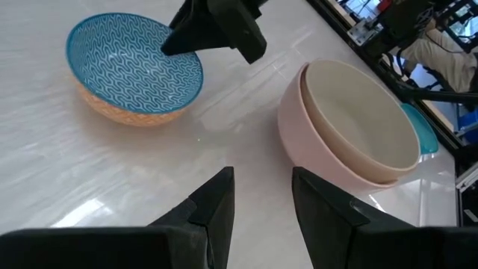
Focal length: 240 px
**How far left or right of the fingertips is the beige bowl at (361, 122)? Give it in cm.**
right: 16.9

**Does the TCP fall short of the beige bowl at (361, 122) after 10 centimeters along its heading? (yes/no)**
Yes

